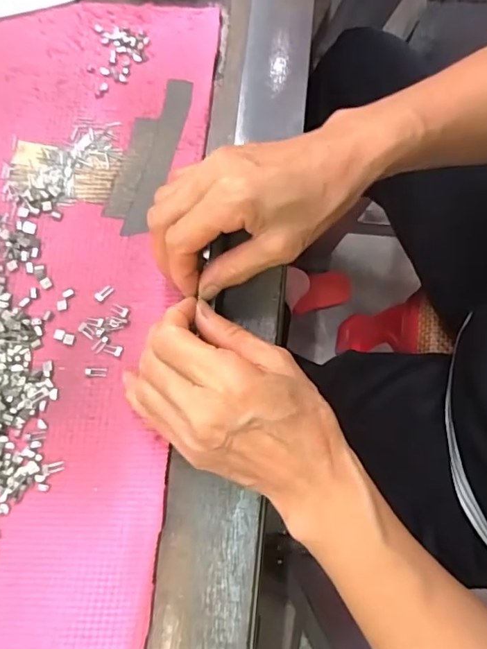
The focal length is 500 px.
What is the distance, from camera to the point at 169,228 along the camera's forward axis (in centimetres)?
27.3

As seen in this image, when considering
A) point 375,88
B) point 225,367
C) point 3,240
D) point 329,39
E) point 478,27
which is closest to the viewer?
point 225,367

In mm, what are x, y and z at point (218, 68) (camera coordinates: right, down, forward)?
(-17, -198, 380)

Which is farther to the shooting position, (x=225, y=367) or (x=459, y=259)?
(x=459, y=259)

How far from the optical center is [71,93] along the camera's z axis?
0.372m

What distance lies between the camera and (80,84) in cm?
37.3

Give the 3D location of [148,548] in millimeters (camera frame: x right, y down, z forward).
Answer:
(-54, 132, 305)

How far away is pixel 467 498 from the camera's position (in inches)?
16.46

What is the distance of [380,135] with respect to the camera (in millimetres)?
274

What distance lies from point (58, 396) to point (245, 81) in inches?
10.13

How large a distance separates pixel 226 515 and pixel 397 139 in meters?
0.246

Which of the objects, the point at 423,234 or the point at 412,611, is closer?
the point at 412,611

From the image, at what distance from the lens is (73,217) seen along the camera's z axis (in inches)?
13.86

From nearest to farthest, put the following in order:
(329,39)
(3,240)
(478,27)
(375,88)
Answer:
(3,240) < (478,27) < (375,88) < (329,39)

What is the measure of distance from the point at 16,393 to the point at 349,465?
208mm

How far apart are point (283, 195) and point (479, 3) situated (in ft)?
1.383

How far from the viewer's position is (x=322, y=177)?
0.262 meters

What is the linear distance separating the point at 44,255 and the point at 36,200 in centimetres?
4.2

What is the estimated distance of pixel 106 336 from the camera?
33.1 centimetres

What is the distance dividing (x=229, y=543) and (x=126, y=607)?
0.067m

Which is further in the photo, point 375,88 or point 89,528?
point 375,88

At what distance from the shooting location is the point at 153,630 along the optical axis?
304mm

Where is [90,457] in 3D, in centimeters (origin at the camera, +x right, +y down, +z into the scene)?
(-9.3, 8.2, 31.9)
